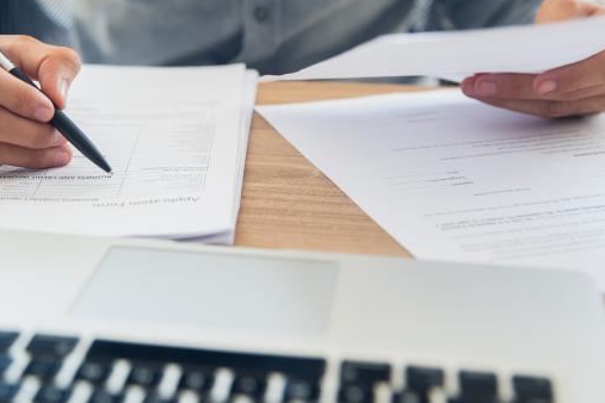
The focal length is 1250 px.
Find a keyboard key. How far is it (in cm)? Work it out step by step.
Location: (209, 359)
Edges: (90, 349), (323, 369)
Span in pixels = √((323 − 90)² + (369 − 349)²) = 234 px
Physical span ≈ 8.7 cm
Distance from the camera = focal length × physical span / span in pixels = 1250 × 8.7 / 234 = 46.5 cm
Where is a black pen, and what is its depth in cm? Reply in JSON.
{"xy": [19, 74], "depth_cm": 64.9}
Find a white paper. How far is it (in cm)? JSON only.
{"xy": [78, 197], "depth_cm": 60.9}
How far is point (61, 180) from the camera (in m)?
0.63
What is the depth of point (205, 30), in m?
0.96
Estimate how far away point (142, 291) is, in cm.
51.0
